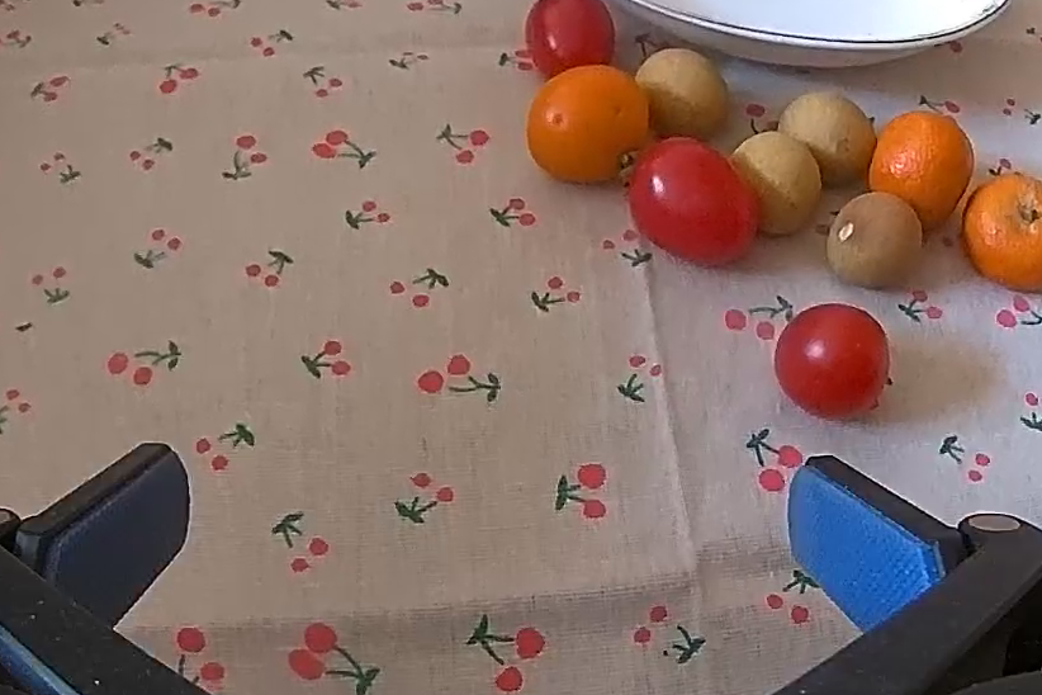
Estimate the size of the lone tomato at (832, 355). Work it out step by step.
Actual span ≈ 2.7 cm
Edge pixels: (832, 303), (832, 419)
Apparent span = 419 - 303 = 116 px
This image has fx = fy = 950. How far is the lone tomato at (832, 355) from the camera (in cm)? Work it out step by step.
Depth = focal length * actual span / apparent span = 950 * 2.7 / 116 = 22.1 cm
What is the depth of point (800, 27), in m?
0.316
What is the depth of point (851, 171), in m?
0.262
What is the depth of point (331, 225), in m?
0.264
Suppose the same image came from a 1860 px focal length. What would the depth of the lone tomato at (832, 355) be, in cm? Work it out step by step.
Depth = focal length * actual span / apparent span = 1860 * 2.7 / 116 = 43.3 cm
